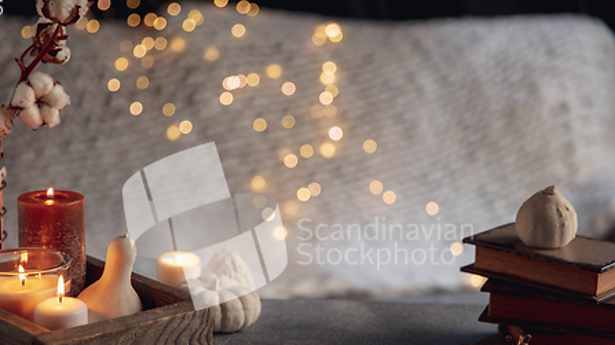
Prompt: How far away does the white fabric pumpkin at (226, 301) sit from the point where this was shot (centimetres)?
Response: 108.1 centimetres

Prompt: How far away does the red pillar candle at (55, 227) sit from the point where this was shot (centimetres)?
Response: 100.1 centimetres

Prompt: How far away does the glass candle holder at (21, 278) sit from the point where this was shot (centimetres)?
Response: 94.2 centimetres

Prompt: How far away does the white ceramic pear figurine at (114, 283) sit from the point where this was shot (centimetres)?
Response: 96.3 centimetres

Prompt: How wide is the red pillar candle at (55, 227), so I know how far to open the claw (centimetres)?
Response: 7.1 centimetres

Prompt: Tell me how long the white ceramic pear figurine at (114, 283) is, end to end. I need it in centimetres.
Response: 8.3 centimetres

